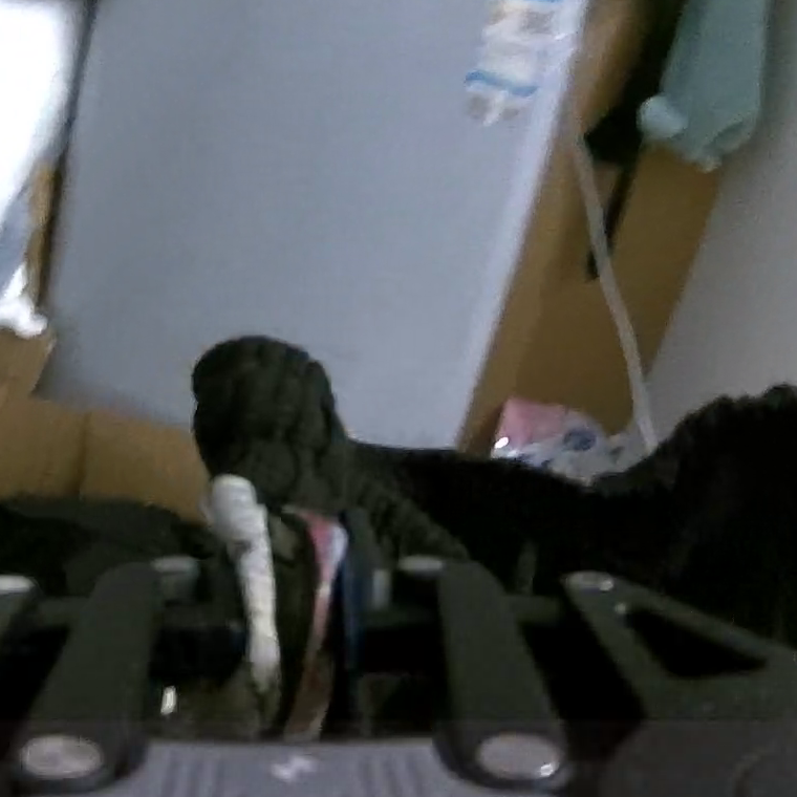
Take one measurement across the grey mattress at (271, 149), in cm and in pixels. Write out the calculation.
Actual size: about 44.6 cm
Opposite edges: (75, 107), (533, 206)
Apparent size = sqrt((533 - 75)^2 + (206 - 107)^2) = 469 px
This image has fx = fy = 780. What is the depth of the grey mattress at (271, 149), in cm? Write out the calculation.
Depth = focal length * actual size / apparent size = 780 * 44.6 / 469 = 74.2 cm
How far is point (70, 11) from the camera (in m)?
0.67
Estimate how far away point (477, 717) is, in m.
0.06
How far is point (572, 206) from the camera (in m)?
0.91
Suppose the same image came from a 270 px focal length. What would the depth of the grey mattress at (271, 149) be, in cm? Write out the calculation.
Depth = focal length * actual size / apparent size = 270 * 44.6 / 469 = 25.7 cm
